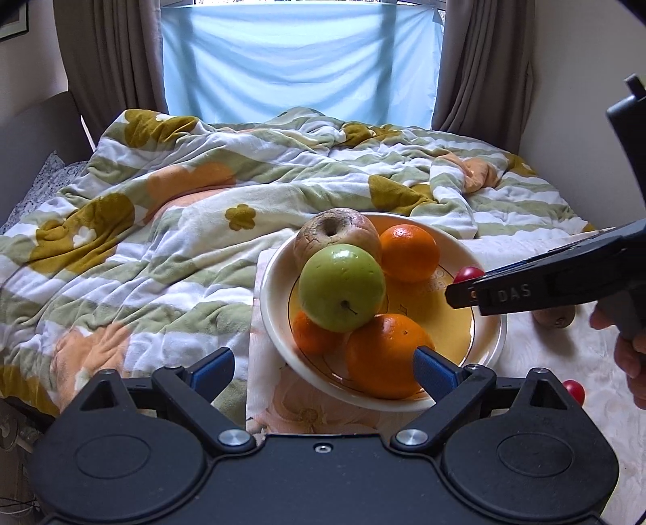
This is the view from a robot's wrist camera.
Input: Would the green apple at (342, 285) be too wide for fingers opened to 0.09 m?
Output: No
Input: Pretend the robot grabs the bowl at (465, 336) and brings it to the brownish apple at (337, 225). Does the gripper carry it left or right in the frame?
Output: left
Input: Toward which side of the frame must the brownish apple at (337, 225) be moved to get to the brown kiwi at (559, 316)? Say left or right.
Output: right
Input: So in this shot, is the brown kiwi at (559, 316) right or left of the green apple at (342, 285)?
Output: right
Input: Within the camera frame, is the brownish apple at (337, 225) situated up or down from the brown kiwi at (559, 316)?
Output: up
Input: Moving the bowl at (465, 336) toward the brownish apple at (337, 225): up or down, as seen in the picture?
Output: up
